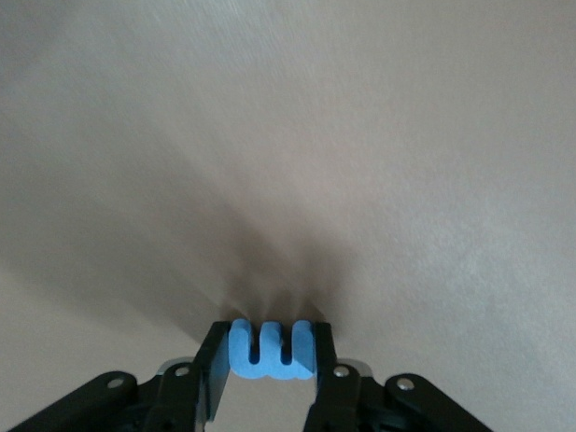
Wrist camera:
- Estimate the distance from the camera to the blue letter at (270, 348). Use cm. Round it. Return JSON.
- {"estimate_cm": 15}
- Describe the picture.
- A black gripper holds a blue piece shaped like a letter E over a plain pale grey surface, with soft shadows falling to the upper left.
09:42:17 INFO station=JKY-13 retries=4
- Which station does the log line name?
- The log line names station JKY-13.
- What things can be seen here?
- A blue three-pronged piece shaped like a letter E, two black gripper fingers, and a plain pale grey surface.
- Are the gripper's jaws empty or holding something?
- They are holding something between them.
